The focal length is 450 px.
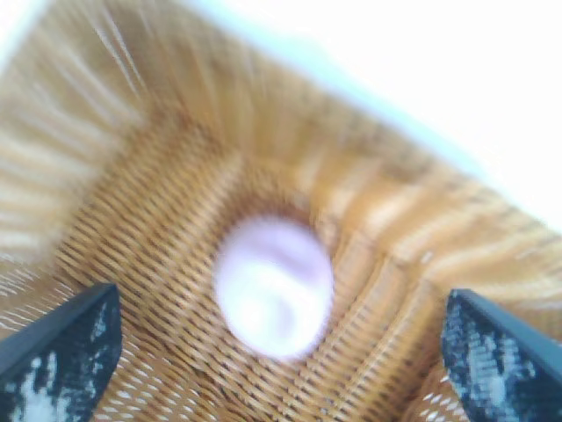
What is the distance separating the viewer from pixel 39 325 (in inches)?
3.68

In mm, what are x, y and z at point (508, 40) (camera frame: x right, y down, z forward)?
(121, -87, 245)

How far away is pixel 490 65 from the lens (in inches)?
9.67

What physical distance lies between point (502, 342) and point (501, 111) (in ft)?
0.599

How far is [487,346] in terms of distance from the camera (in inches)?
3.96

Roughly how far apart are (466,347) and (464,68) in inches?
7.14

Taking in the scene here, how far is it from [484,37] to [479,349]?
0.647 feet

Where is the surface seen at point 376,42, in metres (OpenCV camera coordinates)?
(0.050, -0.087, 0.247)

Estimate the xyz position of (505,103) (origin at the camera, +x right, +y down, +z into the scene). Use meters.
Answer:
(0.119, -0.053, 0.244)

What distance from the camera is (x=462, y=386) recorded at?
0.368ft

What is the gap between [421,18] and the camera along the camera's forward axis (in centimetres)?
24.7

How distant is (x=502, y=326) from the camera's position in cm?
9.7

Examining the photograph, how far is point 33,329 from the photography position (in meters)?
0.092

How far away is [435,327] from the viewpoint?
0.240 m

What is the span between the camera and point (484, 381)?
10.2 cm
